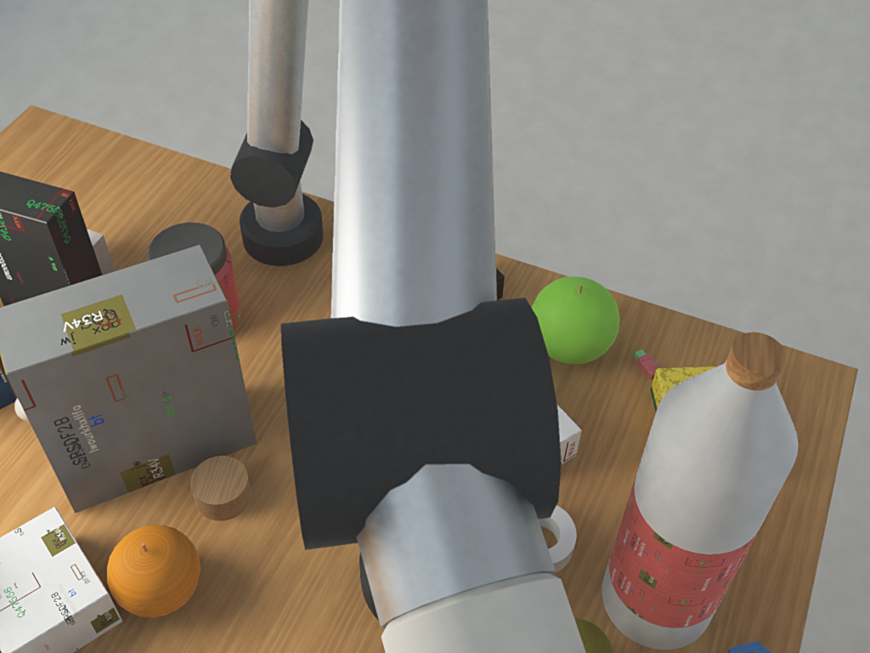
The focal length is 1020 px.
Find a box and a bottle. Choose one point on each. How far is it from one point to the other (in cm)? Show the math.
Box: at (129, 376), depth ≈ 76.2 cm
Bottle: at (700, 496), depth ≈ 61.9 cm
Difference in the image plane ≈ 39.6 cm
Depth difference = 76.2 - 61.9 = 14.3 cm
Total distance = √(difference in the image plane² + depth difference²) = √(39.6² + 14.3²) = 42.1 cm
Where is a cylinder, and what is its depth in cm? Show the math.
Location: (221, 488)
Edges: (211, 457), (231, 519)
Size in pixels = √((231 - 211)² + (519 - 457)²) = 65 px
Physical size ≈ 5.4 cm
Depth = focal length × physical size / size in pixels = 1020 × 5.4 / 65 = 84.7 cm
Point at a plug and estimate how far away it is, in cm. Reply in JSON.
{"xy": [646, 364], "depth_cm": 95.2}
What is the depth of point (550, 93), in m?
2.522
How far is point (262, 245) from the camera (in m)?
1.013
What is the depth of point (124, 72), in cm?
254.6
